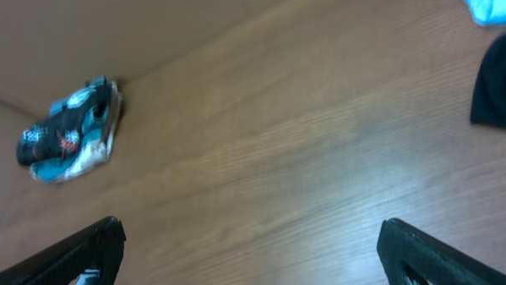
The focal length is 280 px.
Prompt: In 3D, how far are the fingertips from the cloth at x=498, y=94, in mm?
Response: 410

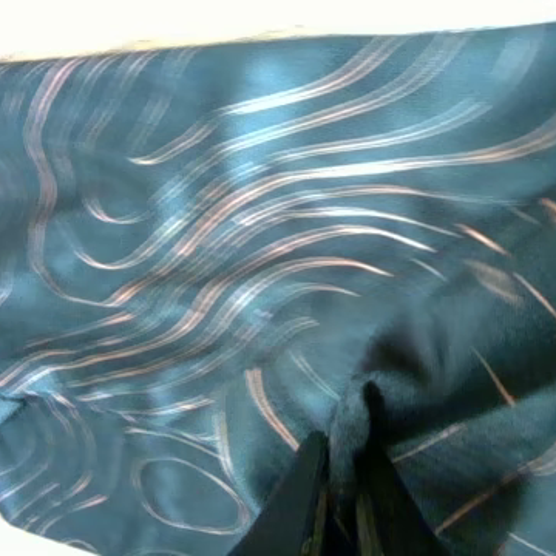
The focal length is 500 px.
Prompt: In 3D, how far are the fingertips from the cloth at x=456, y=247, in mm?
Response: 57

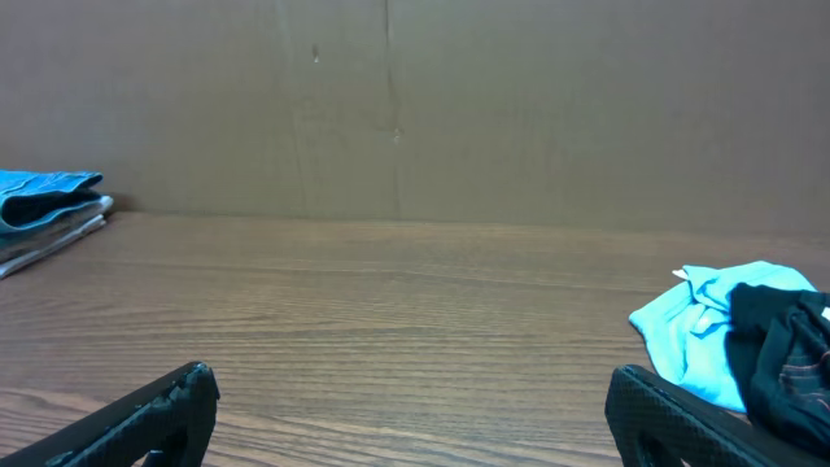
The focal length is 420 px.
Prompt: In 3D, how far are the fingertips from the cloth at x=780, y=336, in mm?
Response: 388

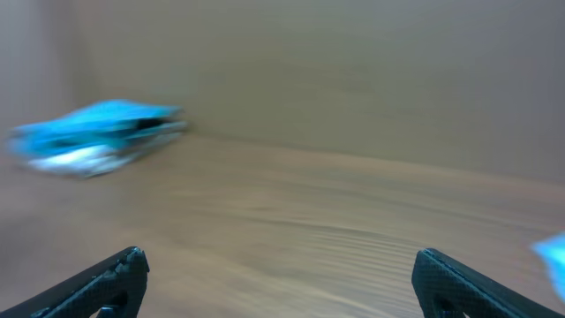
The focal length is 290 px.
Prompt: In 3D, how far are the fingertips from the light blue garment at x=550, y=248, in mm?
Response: 435

